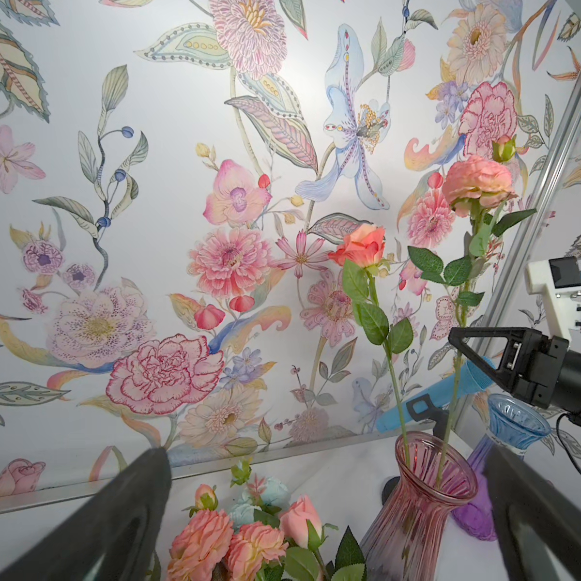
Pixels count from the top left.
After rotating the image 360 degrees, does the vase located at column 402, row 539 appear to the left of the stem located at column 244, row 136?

No.

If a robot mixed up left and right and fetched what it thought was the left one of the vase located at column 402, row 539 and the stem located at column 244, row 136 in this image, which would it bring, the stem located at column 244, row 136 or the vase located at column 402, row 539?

The vase.

